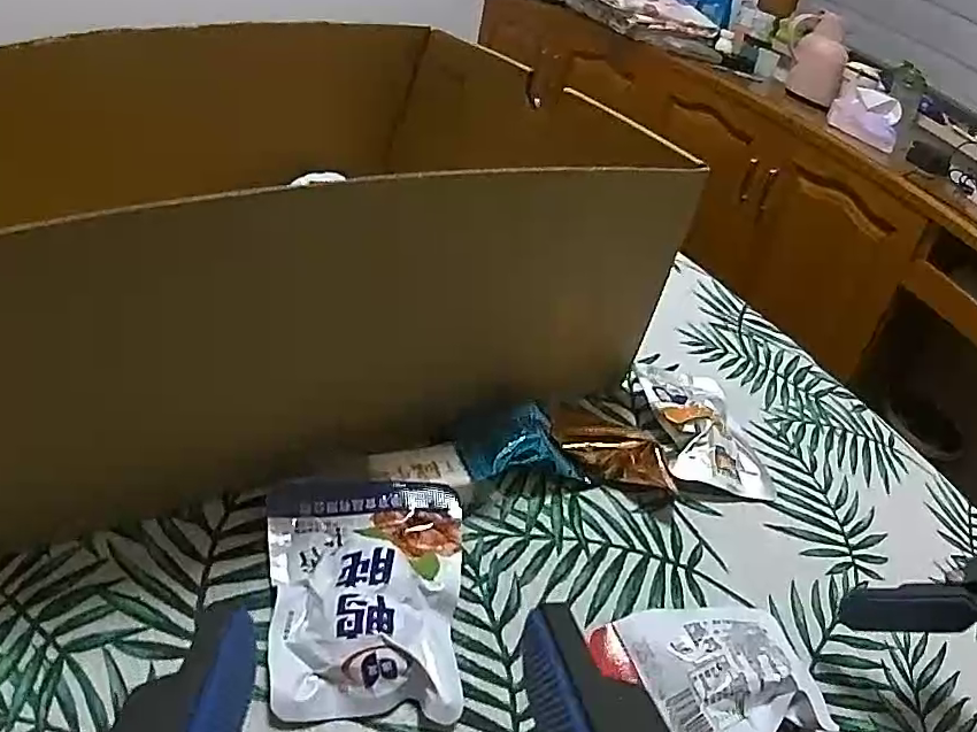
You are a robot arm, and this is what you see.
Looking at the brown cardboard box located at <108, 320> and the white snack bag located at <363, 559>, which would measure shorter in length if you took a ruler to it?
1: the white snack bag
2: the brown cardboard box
1: the white snack bag
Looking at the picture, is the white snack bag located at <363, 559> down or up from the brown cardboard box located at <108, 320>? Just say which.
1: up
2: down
2: down
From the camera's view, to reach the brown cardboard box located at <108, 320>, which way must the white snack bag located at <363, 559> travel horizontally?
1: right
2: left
2: left
